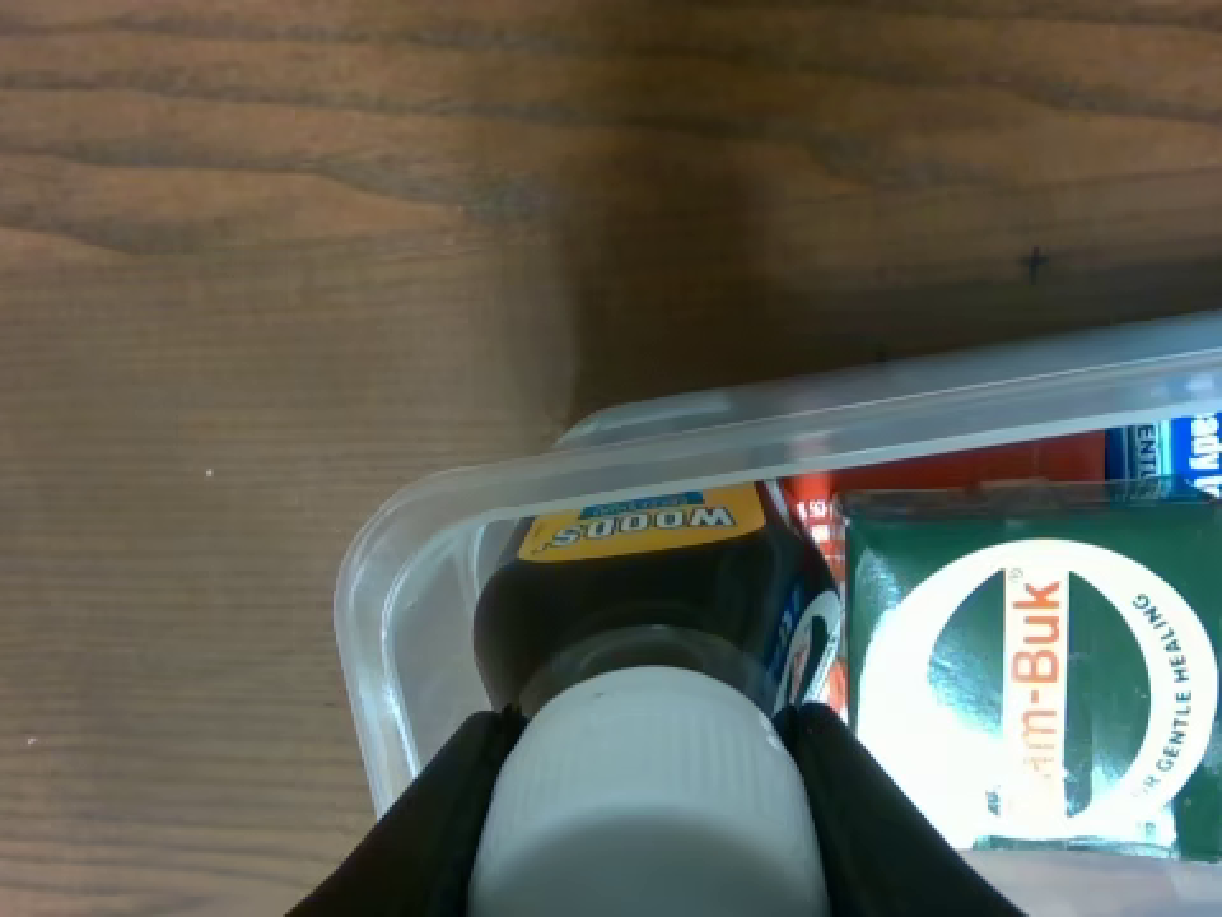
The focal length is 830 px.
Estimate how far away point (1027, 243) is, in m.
0.183
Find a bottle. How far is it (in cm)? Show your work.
Position in the image: (658, 612)
Endpoints: (493, 698), (789, 703)
Size in the image = √((789 - 493)² + (703 - 698)²) = 296 px
Actual size ≈ 3.4 cm
Depth = focal length × actual size / size in the image = 830 × 3.4 / 296 = 9.5 cm
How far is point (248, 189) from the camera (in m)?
0.193
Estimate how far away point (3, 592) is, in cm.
22.2
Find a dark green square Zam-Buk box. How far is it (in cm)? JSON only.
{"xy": [1037, 594], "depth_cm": 13.9}
